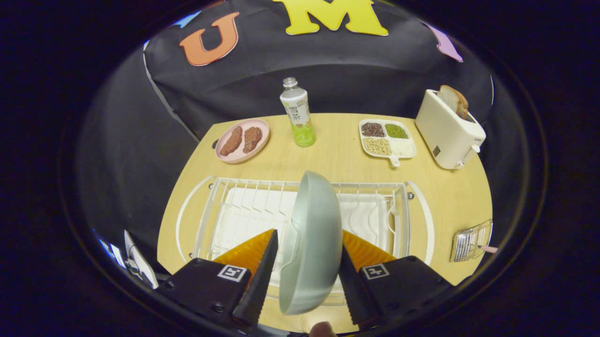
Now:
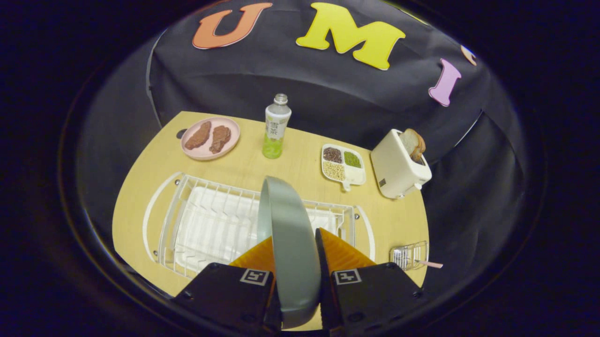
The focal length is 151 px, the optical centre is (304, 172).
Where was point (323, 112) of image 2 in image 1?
[350, 89]
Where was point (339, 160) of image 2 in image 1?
[381, 134]
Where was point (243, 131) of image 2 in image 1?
[272, 127]
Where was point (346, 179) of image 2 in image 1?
[393, 153]
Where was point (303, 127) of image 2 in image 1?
[336, 110]
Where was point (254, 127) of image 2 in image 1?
[283, 120]
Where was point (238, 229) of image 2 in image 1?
[279, 224]
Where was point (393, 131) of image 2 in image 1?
[429, 91]
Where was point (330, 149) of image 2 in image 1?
[368, 124]
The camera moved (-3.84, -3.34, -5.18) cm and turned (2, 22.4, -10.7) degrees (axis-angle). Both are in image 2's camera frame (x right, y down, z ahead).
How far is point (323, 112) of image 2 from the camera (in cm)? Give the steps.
Same point in image 1: (350, 89)
Lens distortion: too large to triangulate
Depth: about 55.8 cm
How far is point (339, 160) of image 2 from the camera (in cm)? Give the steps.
Same point in image 1: (381, 134)
Lens distortion: too large to triangulate
Depth: about 51.7 cm
